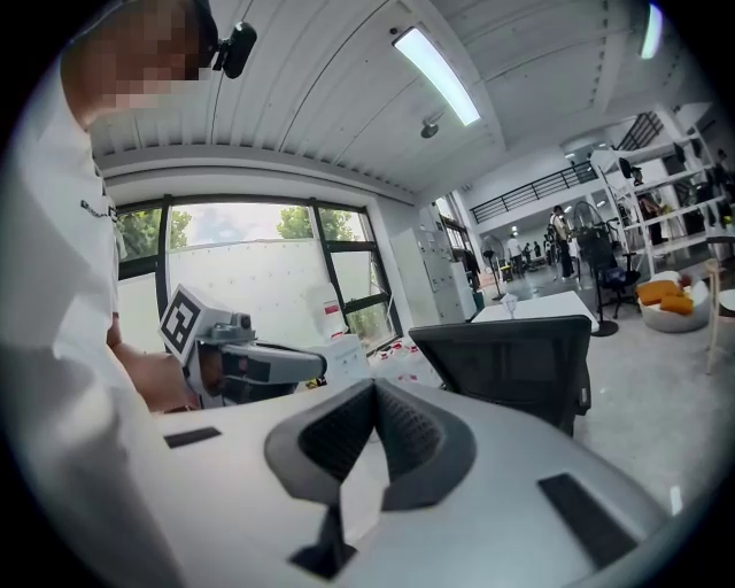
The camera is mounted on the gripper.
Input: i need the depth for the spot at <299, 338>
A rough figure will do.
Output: roughly 171 centimeters
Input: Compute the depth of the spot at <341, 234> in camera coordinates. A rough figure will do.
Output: roughly 239 centimeters
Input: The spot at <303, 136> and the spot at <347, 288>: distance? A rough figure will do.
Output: roughly 189 centimeters
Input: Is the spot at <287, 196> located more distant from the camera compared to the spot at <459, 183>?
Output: no
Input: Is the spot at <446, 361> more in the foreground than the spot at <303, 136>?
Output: yes
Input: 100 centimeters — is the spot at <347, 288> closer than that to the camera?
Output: no
